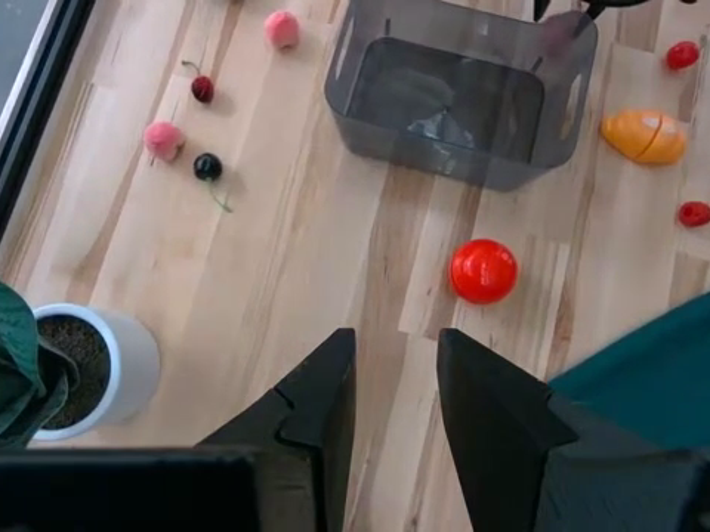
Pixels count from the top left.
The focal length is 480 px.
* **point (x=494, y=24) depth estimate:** 41.1 cm
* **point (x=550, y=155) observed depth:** 41.6 cm
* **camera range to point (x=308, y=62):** 45.9 cm
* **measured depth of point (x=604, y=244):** 42.8 cm
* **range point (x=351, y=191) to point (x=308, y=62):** 13.5 cm
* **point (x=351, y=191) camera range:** 43.7 cm
